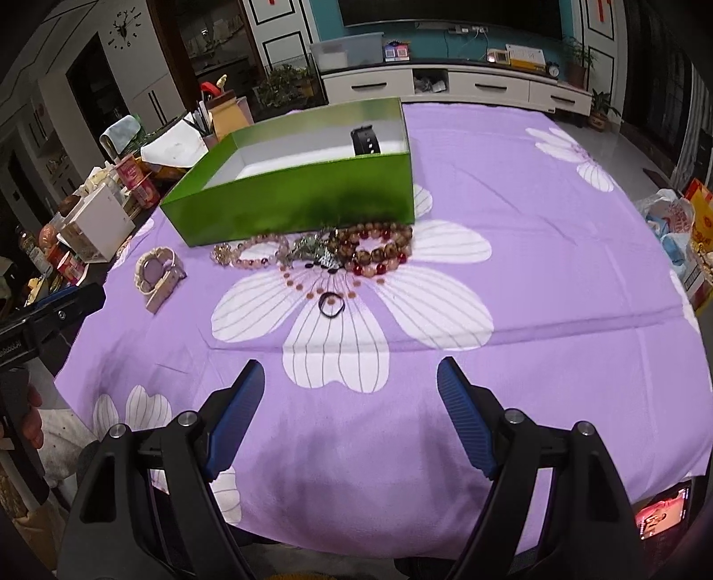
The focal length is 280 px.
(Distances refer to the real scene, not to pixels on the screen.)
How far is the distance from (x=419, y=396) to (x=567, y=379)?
10.6 cm

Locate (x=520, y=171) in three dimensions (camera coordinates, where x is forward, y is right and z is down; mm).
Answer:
(280, 215, -152)

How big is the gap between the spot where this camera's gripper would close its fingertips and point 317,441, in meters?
0.06

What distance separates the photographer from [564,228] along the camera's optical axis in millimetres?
212

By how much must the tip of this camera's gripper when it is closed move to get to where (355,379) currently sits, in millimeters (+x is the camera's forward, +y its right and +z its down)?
(41, 1, 21)

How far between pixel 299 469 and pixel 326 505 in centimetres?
2.9

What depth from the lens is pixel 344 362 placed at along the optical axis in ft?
0.59

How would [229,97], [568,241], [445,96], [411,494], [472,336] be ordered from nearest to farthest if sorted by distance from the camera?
[411,494]
[472,336]
[568,241]
[229,97]
[445,96]

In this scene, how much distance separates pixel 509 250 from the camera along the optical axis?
20.9 cm

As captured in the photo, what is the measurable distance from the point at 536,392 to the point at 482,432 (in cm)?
10.6

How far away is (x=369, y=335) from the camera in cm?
18.8

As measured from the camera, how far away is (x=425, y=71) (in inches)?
53.38

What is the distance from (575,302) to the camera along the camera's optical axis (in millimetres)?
166

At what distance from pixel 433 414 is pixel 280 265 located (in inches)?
7.14

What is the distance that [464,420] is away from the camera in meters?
0.08

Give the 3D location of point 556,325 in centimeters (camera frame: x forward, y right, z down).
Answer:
(16.0, 15.0, 2.6)

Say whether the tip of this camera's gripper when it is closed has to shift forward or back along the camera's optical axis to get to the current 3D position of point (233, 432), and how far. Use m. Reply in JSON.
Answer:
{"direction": "back", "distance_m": 0.052}

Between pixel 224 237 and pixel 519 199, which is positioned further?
pixel 224 237

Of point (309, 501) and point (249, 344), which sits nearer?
point (309, 501)

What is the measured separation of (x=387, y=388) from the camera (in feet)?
0.54

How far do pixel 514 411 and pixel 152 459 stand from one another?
116 millimetres

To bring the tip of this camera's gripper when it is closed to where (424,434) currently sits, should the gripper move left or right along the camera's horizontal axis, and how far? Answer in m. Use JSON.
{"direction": "right", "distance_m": 0.041}

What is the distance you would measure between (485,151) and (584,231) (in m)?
0.18

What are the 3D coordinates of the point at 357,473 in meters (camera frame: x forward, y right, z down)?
(0.134, 0.002, 0.106)

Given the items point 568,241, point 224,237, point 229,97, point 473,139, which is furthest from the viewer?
point 229,97

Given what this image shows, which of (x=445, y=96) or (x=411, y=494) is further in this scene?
(x=445, y=96)

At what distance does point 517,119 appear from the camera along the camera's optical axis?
396 mm
